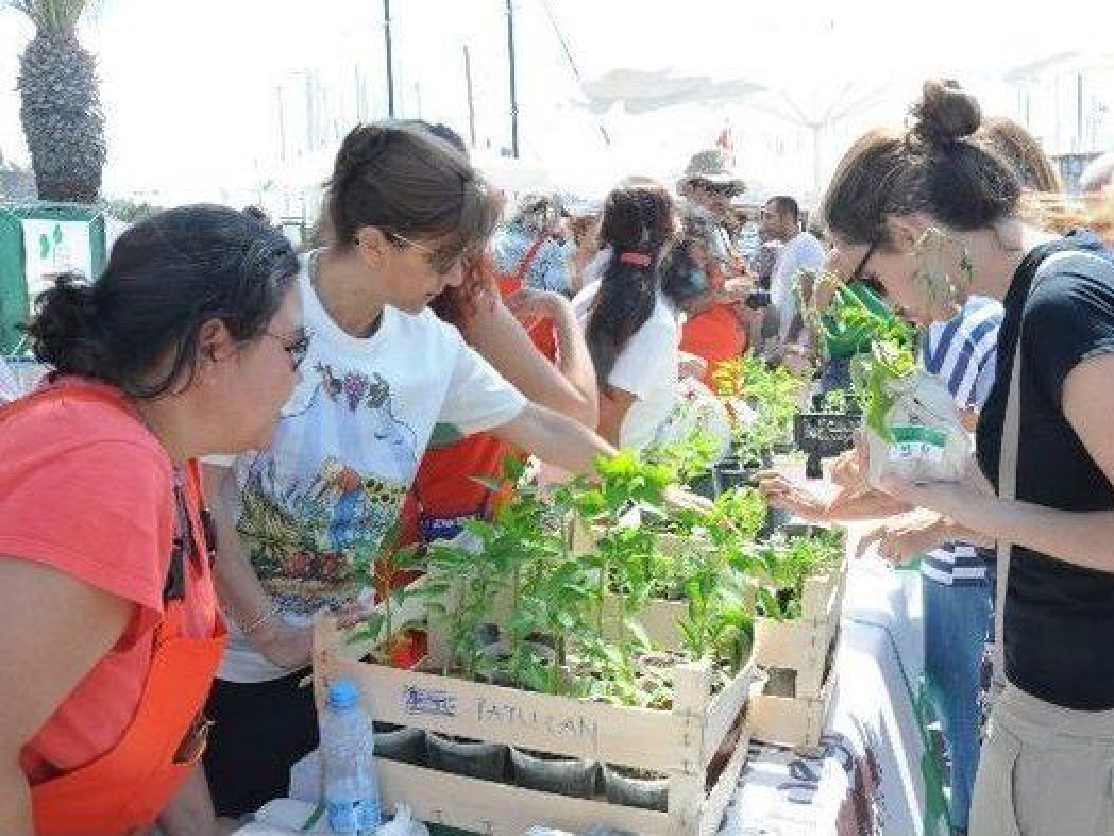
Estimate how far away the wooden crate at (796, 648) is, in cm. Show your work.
Endpoints: (816, 575), (797, 749)
Physical size ≈ 27.7 cm
Apparent size = √((816 − 797)² + (749 − 575)²) = 175 px
Focal length ≈ 1110 px
Distance from the camera = focal length × physical size / apparent size = 1110 × 27.7 / 175 = 175.7 cm
